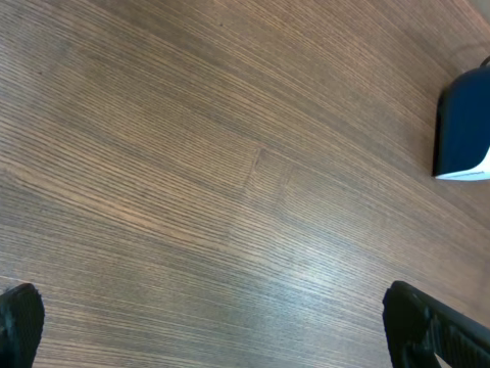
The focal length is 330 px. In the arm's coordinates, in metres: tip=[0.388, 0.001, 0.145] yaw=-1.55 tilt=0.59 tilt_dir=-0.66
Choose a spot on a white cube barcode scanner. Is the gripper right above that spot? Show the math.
White cube barcode scanner: pixel (488, 129)
Going straight down, the gripper lands at: (129, 228)
Gap right in the picture ~ 0.328 m
Gap up in the picture ~ 0.087 m
Picture right, in the arm's axes = (cos(yaw), sin(yaw)) = (cos(-1.55), sin(-1.55)) = (0.021, -1.000)
Picture up, in the arm's axes = (-sin(yaw), cos(yaw)) = (1.000, 0.021)
Move = gap right * picture right + gap up * picture up = 0.328 * (0.021, -1.000) + 0.087 * (1.000, 0.021) = (0.094, -0.326) m
Target = tip + move = (0.388, 0.001) + (0.094, -0.326) = (0.482, -0.325) m
Distance to move = sqrt(0.094**2 + (-0.326)**2) = 0.339 m
Lined up (within 0.02 m)? 0.339 >= 0.02, so no
